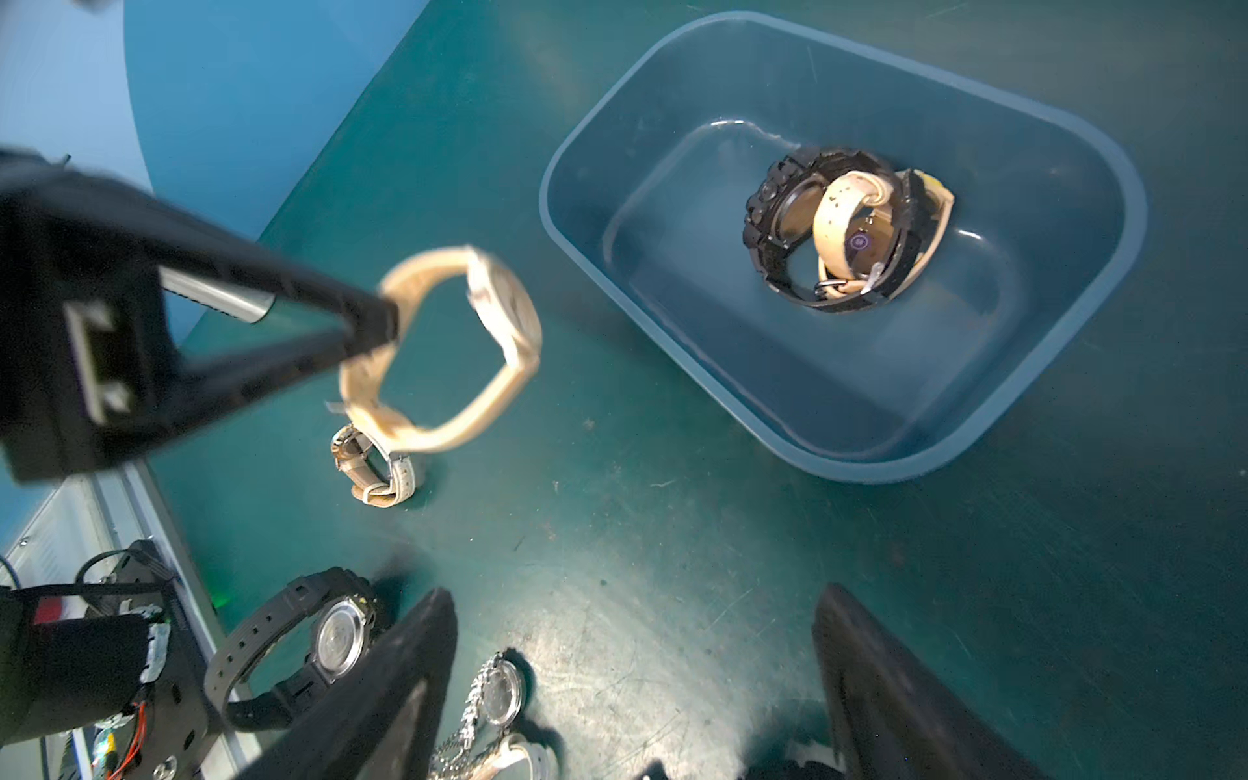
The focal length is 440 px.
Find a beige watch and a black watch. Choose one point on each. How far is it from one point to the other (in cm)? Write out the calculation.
Beige watch: at (400, 288), depth ≈ 14.8 cm
Black watch: at (782, 207), depth ≈ 22.4 cm
Difference in the image plane ≈ 16.5 cm
Depth difference = 22.4 - 14.8 = 7.6 cm
Straight-line distance = √(difference in the image plane² + depth difference²) = √(16.5² + 7.6²) = 18.2 cm
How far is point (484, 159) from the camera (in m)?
0.401
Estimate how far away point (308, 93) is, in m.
0.507
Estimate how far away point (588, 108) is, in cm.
37.4
